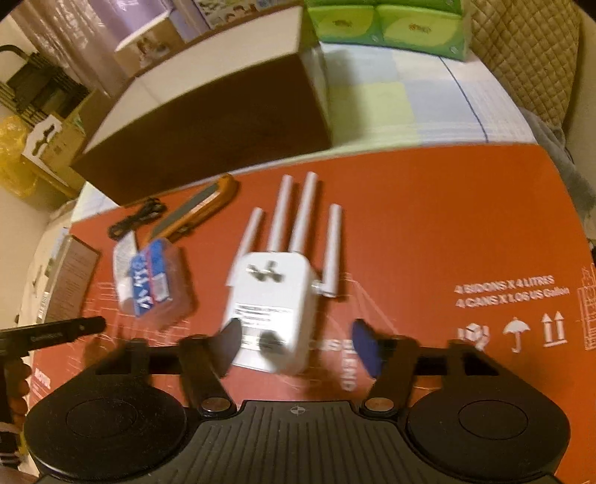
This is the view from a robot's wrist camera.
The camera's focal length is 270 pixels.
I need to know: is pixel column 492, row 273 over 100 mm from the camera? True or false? True
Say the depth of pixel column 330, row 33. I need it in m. About 0.368 m from the camera.
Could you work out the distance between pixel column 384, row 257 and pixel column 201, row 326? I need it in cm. approx 17.0 cm
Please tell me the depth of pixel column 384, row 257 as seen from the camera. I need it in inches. Around 8.3 in.
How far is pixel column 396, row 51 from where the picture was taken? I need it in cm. Maybe 32.9 cm.
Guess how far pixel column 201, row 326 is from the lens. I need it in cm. 23.9 cm.
